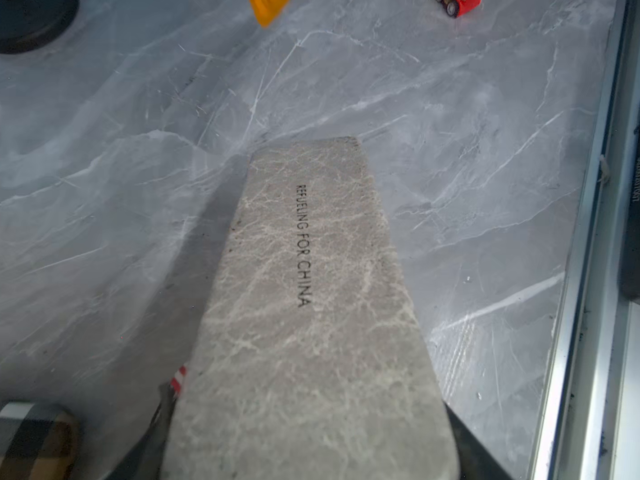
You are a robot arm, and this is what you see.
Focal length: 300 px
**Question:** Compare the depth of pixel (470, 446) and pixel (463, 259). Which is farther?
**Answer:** pixel (463, 259)

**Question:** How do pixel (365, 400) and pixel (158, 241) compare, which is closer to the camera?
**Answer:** pixel (365, 400)

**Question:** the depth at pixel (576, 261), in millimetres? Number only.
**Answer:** 257

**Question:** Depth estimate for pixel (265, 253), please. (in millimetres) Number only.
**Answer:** 112

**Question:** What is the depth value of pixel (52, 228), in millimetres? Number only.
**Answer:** 254

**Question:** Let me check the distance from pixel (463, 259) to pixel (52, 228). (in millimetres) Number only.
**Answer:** 349

